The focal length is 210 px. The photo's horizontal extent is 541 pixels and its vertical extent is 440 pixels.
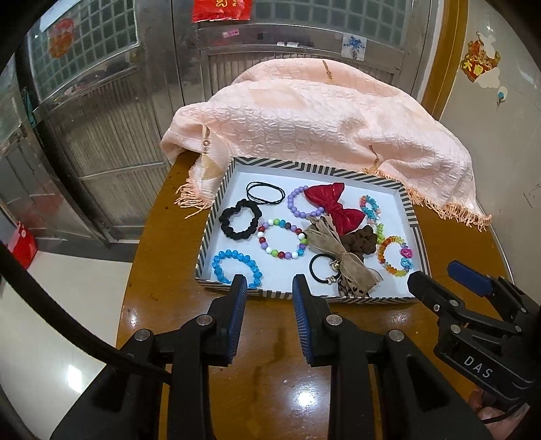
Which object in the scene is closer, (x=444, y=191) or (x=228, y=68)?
(x=444, y=191)

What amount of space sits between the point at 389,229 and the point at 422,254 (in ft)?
0.26

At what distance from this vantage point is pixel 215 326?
7.6cm

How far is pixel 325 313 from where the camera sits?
0.09 metres

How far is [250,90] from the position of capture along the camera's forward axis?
0.36 metres

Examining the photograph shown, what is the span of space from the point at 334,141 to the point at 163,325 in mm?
406

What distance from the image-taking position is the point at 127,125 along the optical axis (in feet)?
1.92

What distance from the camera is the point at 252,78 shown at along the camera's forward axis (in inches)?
18.23

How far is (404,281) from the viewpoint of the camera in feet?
0.88

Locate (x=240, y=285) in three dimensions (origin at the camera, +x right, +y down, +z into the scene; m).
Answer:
(-0.017, 0.032, 0.110)

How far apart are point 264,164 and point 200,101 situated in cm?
42.0

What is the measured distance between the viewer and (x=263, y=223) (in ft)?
1.01

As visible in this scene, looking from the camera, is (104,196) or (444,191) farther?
(104,196)

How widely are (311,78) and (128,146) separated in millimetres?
734

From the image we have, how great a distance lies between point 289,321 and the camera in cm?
23.9

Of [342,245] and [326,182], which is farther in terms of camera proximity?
[326,182]

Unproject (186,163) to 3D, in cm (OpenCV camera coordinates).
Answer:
(-18.4, -13.7, 41.0)

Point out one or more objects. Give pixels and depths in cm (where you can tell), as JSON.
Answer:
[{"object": "tan bow", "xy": [342, 254], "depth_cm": 26.0}, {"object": "purple bead bracelet", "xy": [299, 203]}, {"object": "red bow", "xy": [335, 206], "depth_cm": 31.0}, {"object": "peach fringed cloth", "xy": [321, 115], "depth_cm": 33.6}, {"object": "red bag", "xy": [20, 244]}, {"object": "thin black hair tie", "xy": [264, 193]}]
